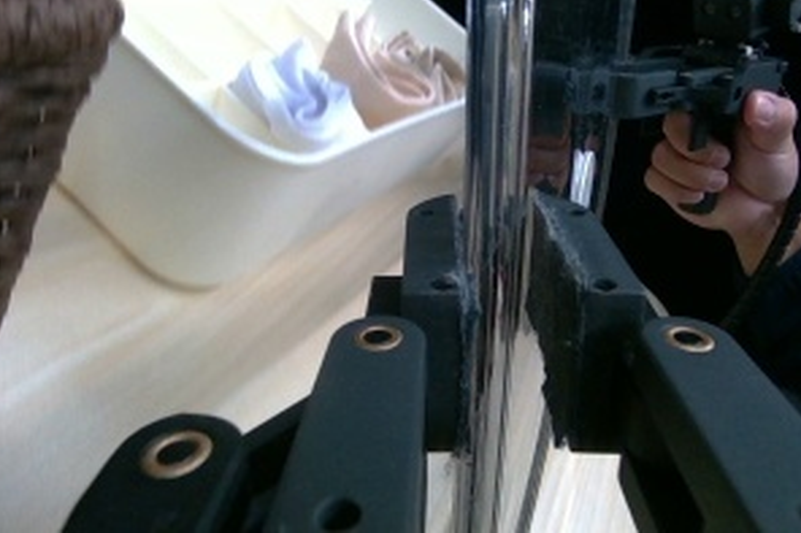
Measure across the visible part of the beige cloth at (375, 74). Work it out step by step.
Real span ≈ 5.8 cm
Opposite edges: (328, 51), (435, 104)
Span in the image = √((435 − 328)² + (104 − 51)²) = 119 px
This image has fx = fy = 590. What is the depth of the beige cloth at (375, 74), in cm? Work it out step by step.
Depth = focal length × real span ÷ span in the image = 590 × 5.8 ÷ 119 = 28.8 cm
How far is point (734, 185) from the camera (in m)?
0.39
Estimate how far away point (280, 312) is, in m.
0.24
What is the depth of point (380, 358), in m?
0.07
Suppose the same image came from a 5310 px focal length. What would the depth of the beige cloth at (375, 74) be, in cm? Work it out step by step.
Depth = focal length × real span ÷ span in the image = 5310 × 5.8 ÷ 119 = 258.8 cm
